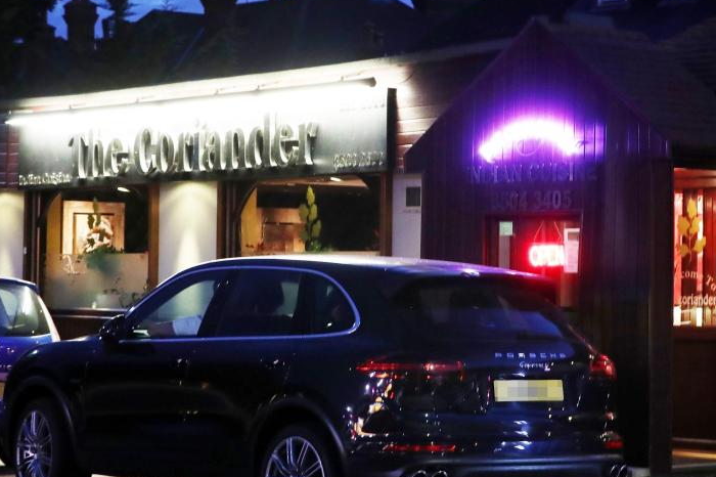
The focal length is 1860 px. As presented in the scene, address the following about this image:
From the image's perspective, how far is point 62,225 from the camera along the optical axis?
77.7ft

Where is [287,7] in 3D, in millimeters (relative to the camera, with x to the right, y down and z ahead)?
(-2525, -8315, 67062)

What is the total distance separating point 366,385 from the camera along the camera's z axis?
1011 cm

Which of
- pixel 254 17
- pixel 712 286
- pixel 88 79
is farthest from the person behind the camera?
pixel 254 17

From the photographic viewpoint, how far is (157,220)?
856 inches

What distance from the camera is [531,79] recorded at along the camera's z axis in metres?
14.2

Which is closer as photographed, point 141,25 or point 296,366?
point 296,366

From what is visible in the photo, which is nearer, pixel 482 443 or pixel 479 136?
pixel 482 443

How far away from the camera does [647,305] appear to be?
43.1ft

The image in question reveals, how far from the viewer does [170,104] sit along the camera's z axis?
68.5ft

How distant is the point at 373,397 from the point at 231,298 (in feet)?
5.58

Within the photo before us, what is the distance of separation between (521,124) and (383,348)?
4.48 meters

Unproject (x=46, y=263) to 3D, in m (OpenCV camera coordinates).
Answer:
(-3.96, 0.32, 23.69)

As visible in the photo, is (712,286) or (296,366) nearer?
(296,366)

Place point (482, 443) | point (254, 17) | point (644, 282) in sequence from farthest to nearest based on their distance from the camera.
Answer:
point (254, 17) > point (644, 282) > point (482, 443)

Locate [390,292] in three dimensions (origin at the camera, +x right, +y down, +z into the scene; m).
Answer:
(0.18, 0.30, 10.50)

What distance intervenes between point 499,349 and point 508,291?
0.70 metres

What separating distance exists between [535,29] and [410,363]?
15.4ft

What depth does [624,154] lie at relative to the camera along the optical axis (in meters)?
13.4

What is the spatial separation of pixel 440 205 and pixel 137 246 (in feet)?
26.3

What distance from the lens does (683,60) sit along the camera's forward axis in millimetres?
14870

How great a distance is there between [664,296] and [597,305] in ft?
1.72

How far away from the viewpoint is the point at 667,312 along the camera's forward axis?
13180 mm
